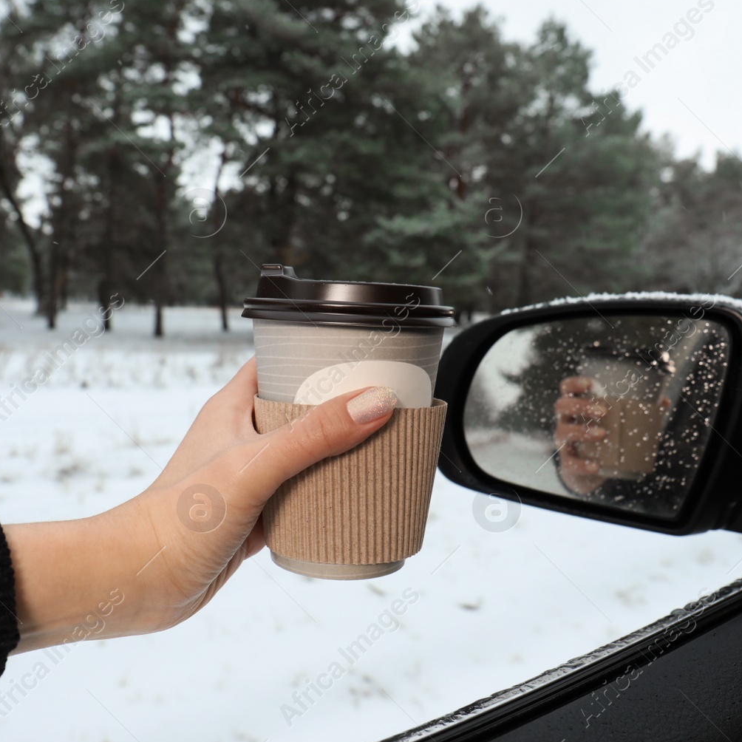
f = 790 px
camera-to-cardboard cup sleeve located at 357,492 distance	0.341 metres.
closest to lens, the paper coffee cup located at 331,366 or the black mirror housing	The paper coffee cup.
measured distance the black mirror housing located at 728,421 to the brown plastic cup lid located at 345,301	0.318 metres.
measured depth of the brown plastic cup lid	0.315 metres.
